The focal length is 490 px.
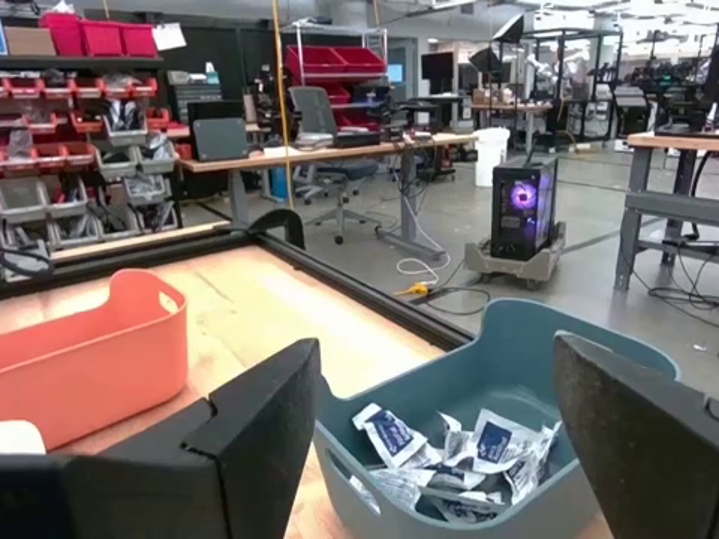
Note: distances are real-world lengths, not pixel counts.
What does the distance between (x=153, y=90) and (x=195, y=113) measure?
8.62 inches

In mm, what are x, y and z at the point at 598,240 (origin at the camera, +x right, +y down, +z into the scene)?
(1758, -215, 3441)

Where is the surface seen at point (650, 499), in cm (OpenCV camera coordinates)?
(4.4, 3.5, 6.9)

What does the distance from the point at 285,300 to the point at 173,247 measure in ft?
0.89

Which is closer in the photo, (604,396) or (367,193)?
(604,396)

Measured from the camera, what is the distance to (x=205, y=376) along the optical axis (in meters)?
0.44

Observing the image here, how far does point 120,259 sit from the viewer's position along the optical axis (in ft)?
2.38

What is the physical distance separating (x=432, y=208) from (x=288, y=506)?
454.7 cm

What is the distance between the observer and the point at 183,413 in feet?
0.23

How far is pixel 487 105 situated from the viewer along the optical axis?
5.43m

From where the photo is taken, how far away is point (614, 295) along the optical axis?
2.56 metres

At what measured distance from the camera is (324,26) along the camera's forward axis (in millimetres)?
4866

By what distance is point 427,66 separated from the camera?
545.3cm

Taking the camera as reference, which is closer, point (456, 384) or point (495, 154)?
point (456, 384)

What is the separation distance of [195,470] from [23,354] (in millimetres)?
478

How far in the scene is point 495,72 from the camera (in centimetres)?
527.6

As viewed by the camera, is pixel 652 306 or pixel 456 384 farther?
pixel 652 306

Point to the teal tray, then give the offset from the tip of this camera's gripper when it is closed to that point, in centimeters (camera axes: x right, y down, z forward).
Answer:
(517, 354), offset (10.8, 4.7, 26.3)
